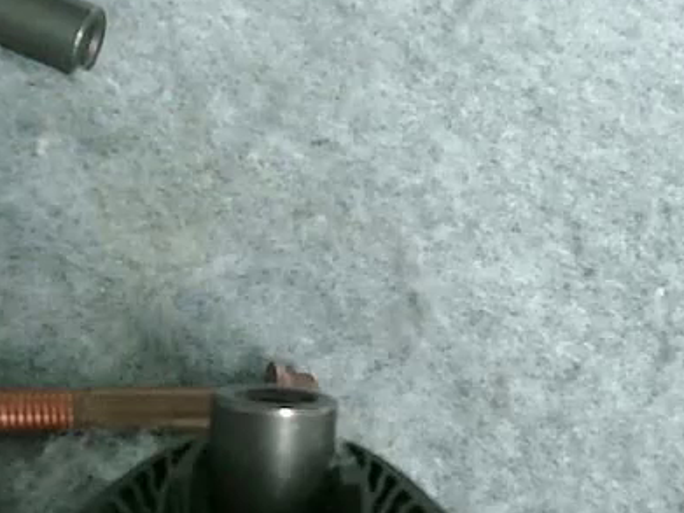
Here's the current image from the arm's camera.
How far from the surface at (574, 489) is the surface at (44, 63)?
(a) 0.158 meters
(b) 0.080 meters
(c) 0.611 meters
(d) 0.311 meters

(a) 0.158 meters

From the camera, how far is the surface at (504, 18)?
(a) 0.054 meters
(b) 0.255 meters
(c) 0.117 meters
(d) 0.555 meters

(b) 0.255 meters

In terms of distance to the camera, which is greater: the surface at (574, 489) or the surface at (683, 375)?
(a) the surface at (683, 375)
(b) the surface at (574, 489)

(a) the surface at (683, 375)

Between the surface at (83, 442) and the surface at (44, 63), which is nearer the lens?
(a) the surface at (83, 442)
(b) the surface at (44, 63)

(a) the surface at (83, 442)

How far do you reckon the surface at (411, 324) is from the surface at (683, 375)?
(a) 0.074 meters
(b) 0.041 meters

(a) 0.074 meters

What's the depth of the surface at (625, 188) in this frame?
(a) 0.438 meters
(b) 0.123 meters
(c) 0.232 meters

(c) 0.232 meters

